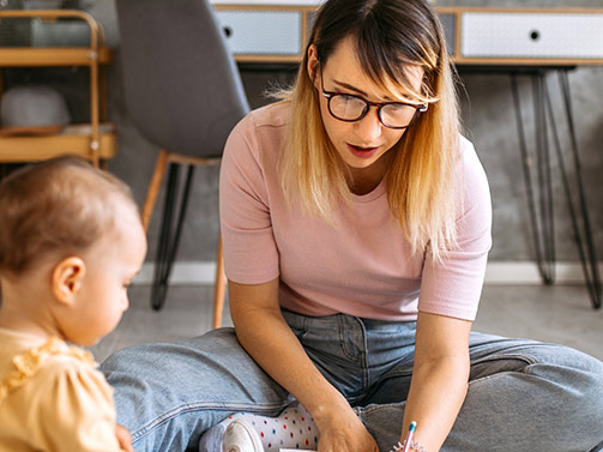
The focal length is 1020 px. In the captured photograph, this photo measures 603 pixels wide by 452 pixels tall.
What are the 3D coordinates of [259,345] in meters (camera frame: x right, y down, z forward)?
(-0.06, 0.17, 1.44)

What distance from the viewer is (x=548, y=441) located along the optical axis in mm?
1351

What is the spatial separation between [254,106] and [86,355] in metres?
2.53

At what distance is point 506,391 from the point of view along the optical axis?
1352 millimetres

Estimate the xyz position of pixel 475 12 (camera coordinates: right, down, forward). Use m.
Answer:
(0.50, -0.62, 2.96)

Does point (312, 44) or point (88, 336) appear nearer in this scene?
point (88, 336)

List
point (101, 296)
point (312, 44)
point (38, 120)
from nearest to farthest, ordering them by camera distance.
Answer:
point (101, 296) < point (312, 44) < point (38, 120)

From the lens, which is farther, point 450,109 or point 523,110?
point 523,110

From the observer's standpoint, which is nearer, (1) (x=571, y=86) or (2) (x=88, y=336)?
(2) (x=88, y=336)

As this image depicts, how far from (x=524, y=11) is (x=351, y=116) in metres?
1.89

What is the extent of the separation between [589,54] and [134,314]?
5.03ft

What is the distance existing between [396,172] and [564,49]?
1785 mm

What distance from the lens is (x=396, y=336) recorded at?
1522 millimetres

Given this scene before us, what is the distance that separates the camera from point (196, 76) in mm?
2440

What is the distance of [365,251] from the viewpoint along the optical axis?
1466mm

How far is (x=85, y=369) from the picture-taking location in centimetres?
91

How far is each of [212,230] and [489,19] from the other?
116cm

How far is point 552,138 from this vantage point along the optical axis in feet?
11.5

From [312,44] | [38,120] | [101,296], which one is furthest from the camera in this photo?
[38,120]

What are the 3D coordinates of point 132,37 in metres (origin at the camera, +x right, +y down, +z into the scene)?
(-0.42, -0.47, 2.51)

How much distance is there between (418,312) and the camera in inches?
55.2

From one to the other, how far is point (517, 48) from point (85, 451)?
2.38 m

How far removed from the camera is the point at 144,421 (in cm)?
128
